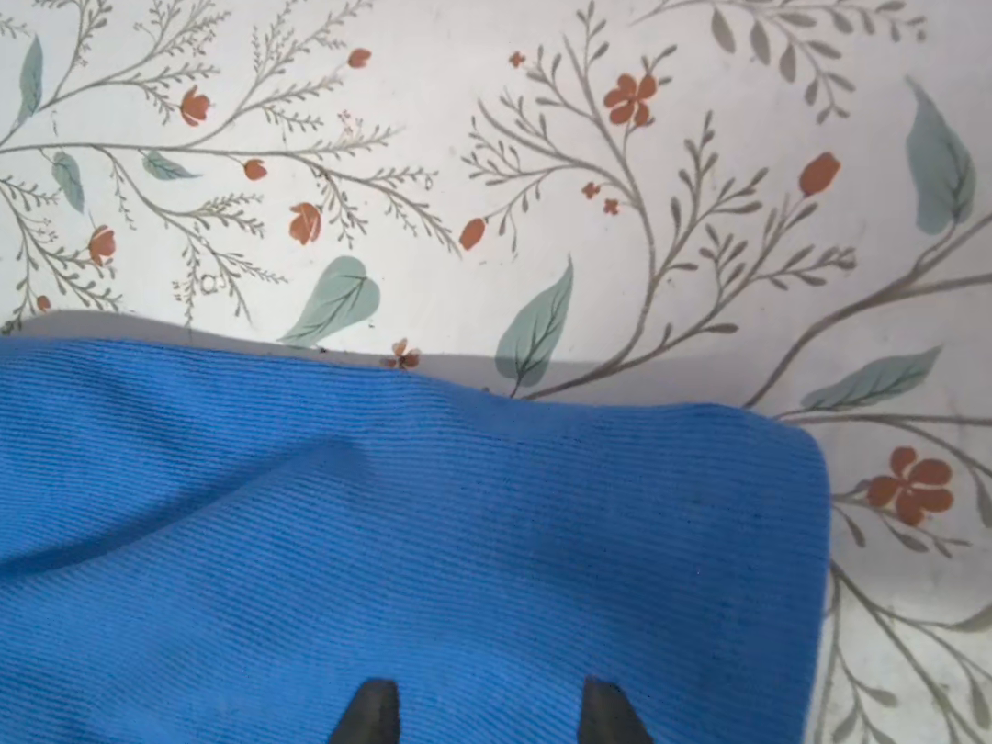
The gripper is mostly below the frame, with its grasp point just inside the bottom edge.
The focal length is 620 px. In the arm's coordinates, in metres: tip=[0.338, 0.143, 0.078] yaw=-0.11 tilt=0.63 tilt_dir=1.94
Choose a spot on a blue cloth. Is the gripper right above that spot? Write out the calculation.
Blue cloth: pixel (119, 550)
Spot straight below the gripper: (548, 623)
Gap right in the picture ≈ -0.128 m
Gap up in the picture ≈ 0.007 m
Picture right, in the arm's axes = (cos(yaw), sin(yaw)) = (cos(-0.11), sin(-0.11)) = (0.994, -0.110)
Picture up, in the arm's axes = (-sin(yaw), cos(yaw)) = (0.110, 0.994)
Move = gap right × picture right + gap up × picture up = -0.128 × (0.994, -0.110) + 0.007 × (0.110, 0.994) = (-0.126, 0.021) m
Goal = tip + move = (0.338, 0.143) + (-0.126, 0.021) = (0.212, 0.164) m
Distance to move = √((-0.126)² + 0.021²) = 0.128 m
Lined up (within 0.02 m)? 0.128 ≥ 0.02, so no
